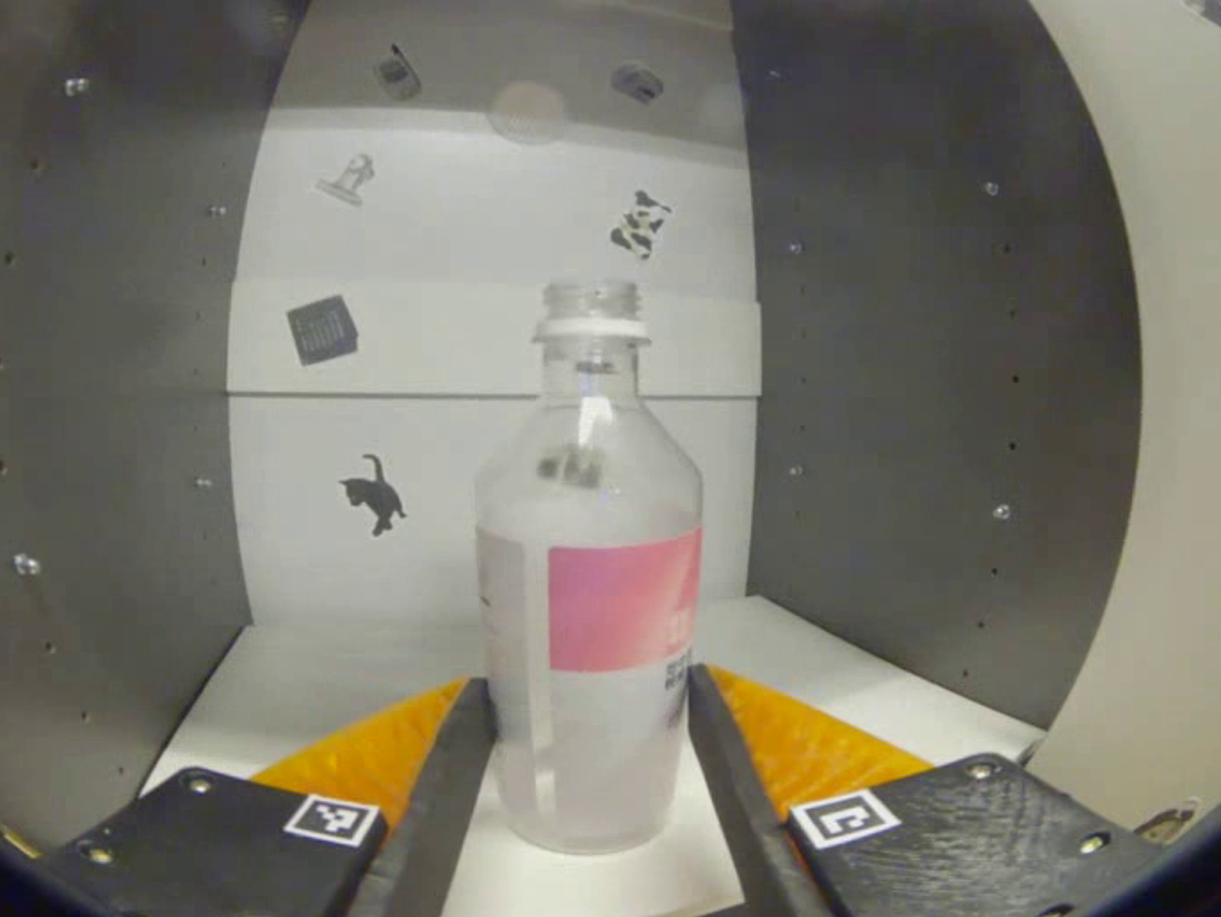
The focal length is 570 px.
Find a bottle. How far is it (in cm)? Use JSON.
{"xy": [593, 595], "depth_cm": 11.3}
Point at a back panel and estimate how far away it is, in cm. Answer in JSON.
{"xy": [506, 207], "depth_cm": 36.4}
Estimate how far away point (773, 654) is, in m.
0.298
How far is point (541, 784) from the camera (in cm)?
11.8
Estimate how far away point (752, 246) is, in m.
0.414
